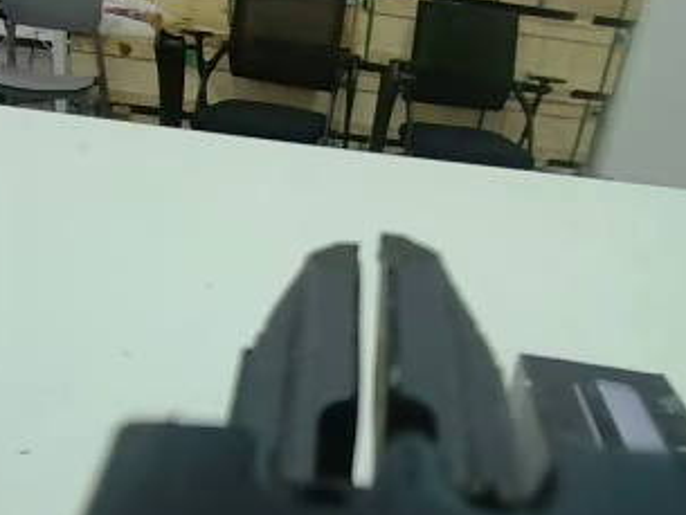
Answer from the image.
How far does the point at (x=295, y=84) sit from the point at (x=138, y=14)?
A. 0.7 m B. 1.1 m
Answer: A.
What is the distance between the camera and the point at (x=491, y=91)?
A. 1.4 m B. 2.6 m C. 0.7 m
Answer: B.
What's the range from the camera to the point at (x=149, y=39)?
A. 4.1 m B. 2.6 m
Answer: B.
